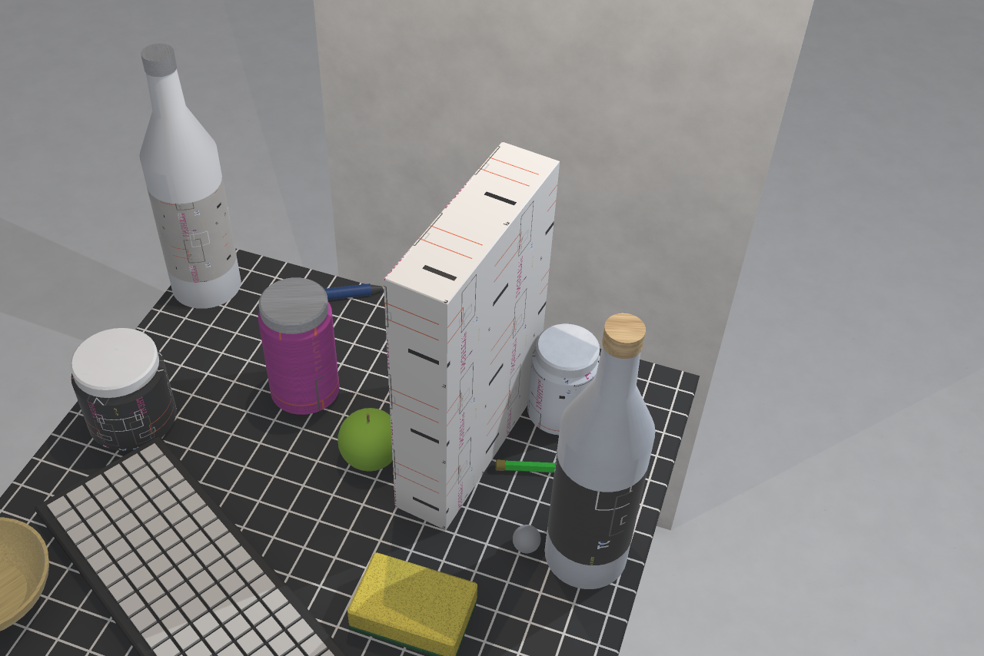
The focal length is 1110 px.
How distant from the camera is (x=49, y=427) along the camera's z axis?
2062 mm

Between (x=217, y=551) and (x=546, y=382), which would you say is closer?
(x=217, y=551)

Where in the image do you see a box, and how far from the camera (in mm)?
(467,329), 879 mm

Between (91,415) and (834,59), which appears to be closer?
(91,415)

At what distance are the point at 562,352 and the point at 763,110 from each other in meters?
0.46

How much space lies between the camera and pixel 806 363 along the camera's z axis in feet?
7.34

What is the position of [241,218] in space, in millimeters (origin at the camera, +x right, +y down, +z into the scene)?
(-562, -246, 2487)

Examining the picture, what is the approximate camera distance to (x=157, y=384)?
104.9 centimetres

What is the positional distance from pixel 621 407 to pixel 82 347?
20.87 inches

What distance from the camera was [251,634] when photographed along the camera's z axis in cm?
93.5

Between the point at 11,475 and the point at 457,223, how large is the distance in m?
1.43

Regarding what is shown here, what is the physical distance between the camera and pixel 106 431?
3.466 feet

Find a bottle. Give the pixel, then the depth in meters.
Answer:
[601,465], 0.862 meters

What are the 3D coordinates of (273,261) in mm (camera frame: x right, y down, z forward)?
(-252, -77, 1277)

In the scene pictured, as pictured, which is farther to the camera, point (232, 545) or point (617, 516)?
point (232, 545)

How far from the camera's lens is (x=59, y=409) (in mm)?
2092

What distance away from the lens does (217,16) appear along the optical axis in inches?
120.74

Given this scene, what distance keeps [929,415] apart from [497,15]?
4.234 feet

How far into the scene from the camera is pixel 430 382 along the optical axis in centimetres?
89.1
